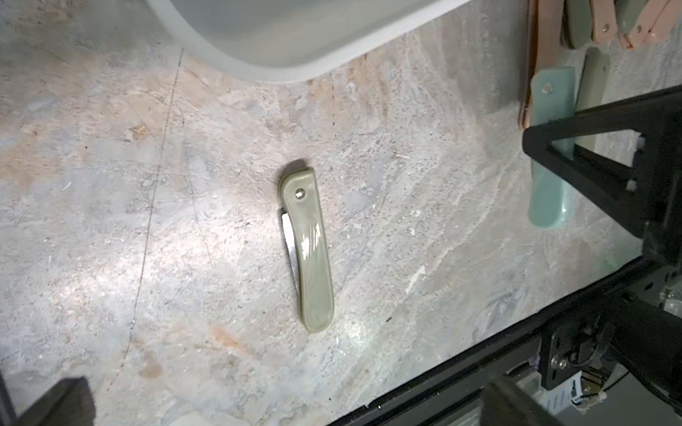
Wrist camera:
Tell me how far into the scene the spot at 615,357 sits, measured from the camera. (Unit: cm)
Roughly 44.4 centimeters.
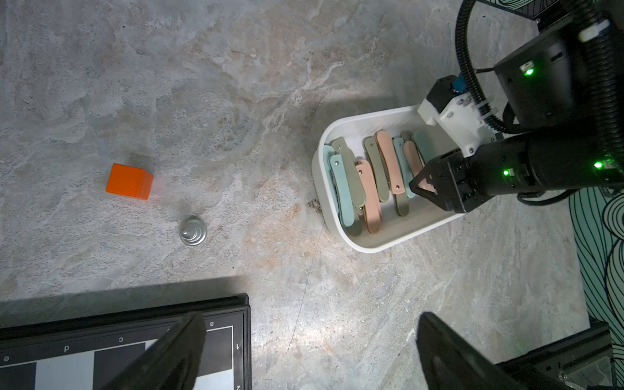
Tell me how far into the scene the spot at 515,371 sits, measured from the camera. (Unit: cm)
Roughly 39.4 centimeters.
